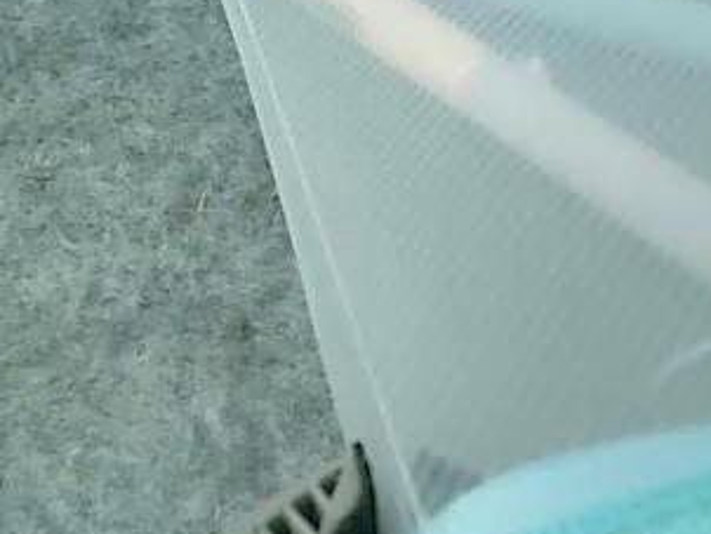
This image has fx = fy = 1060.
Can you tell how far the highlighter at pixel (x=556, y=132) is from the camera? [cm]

Around 18.5 centimeters

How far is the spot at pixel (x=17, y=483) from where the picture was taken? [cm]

Around 18.5 centimeters

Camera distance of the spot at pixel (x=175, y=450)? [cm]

Around 18.5 centimeters

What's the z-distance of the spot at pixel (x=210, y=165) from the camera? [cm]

Around 20.6 centimeters

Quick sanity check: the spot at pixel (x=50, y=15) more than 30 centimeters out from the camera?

Nope

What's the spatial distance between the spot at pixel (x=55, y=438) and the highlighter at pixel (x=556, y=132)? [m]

Around 0.101 meters

